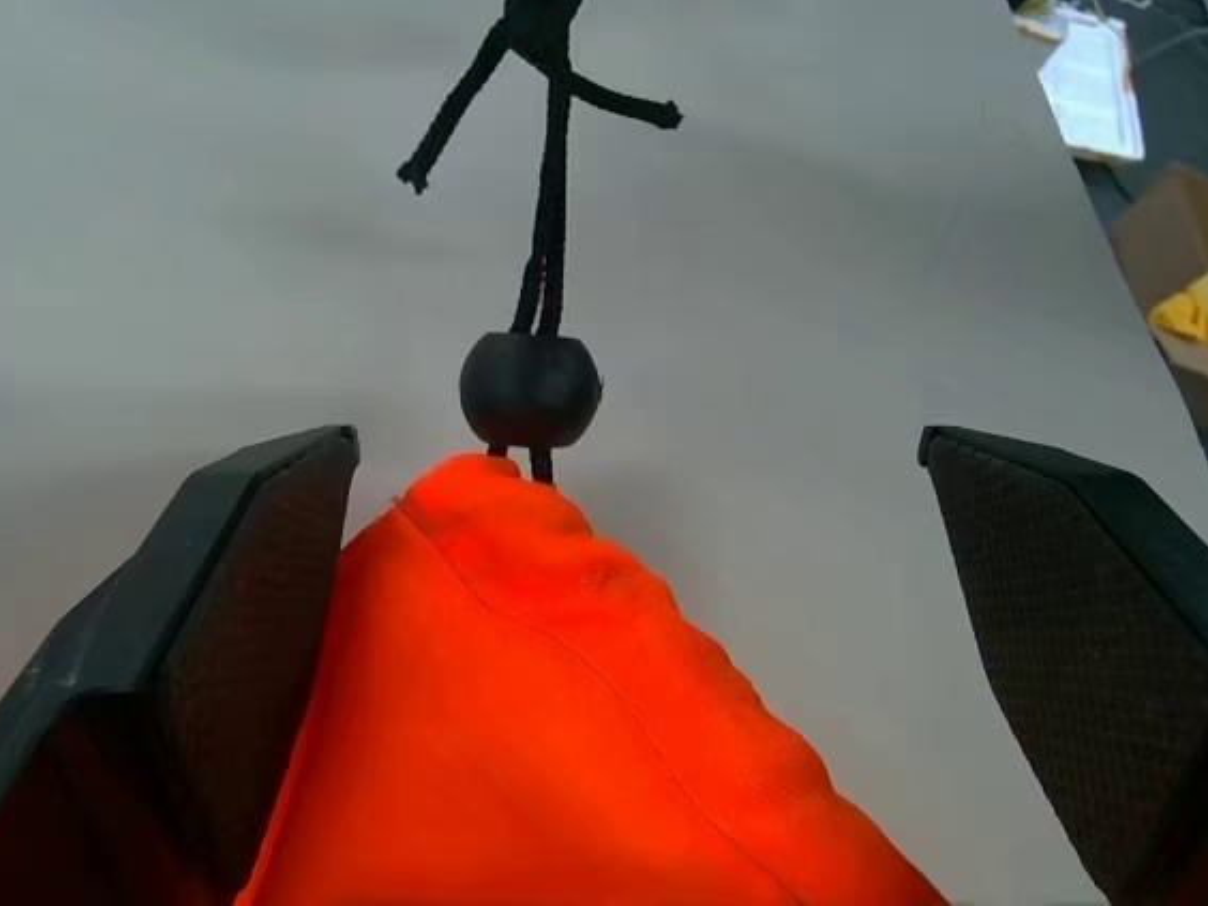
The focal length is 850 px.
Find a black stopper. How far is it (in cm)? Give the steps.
Location: (527, 388)
Edge pixels: (458, 386), (601, 399)
Size in the image = sqrt((601 - 458)^2 + (399 - 386)^2) = 144 px
Physical size: about 1.8 cm
Distance from the camera = focal length * physical size / size in the image = 850 * 1.8 / 144 = 10.6 cm
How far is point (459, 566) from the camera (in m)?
0.09
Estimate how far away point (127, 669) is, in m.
0.06
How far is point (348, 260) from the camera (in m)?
0.15
